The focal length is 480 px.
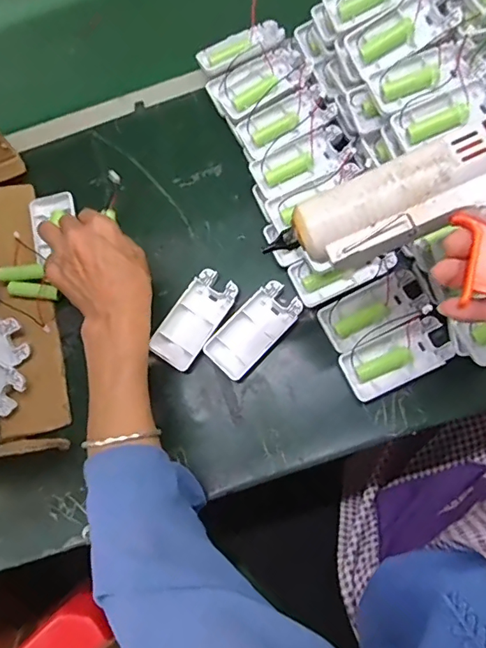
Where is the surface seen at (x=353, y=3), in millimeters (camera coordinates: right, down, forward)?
(101, -293, 437)

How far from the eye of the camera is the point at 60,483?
44.0cm

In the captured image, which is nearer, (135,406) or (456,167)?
(456,167)

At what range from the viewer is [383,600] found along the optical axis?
0.355 metres

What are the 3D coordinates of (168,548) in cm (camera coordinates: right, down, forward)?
(-4.8, 14.3, 30.5)

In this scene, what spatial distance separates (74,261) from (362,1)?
0.347 metres

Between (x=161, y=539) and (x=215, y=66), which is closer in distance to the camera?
(x=161, y=539)

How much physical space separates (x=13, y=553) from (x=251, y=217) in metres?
0.379

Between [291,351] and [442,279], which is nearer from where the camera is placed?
[442,279]

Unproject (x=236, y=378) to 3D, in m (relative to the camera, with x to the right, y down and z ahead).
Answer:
(-0.006, 0.050, 0.434)

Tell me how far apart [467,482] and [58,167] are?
58.5 cm

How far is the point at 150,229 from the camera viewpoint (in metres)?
0.491

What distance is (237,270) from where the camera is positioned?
0.474m

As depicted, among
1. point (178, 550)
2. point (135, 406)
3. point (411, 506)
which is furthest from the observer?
point (411, 506)

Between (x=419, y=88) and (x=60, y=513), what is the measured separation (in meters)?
0.487

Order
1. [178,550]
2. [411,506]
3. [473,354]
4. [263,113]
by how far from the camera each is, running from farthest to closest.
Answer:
[411,506] → [263,113] → [473,354] → [178,550]

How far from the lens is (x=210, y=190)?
0.492 meters

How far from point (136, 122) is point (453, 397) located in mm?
427

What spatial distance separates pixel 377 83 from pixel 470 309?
0.245 m

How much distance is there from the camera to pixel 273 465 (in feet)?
1.369

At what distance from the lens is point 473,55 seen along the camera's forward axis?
0.411m

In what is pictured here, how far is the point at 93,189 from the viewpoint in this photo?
1.667ft

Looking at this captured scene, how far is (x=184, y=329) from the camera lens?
0.450 meters
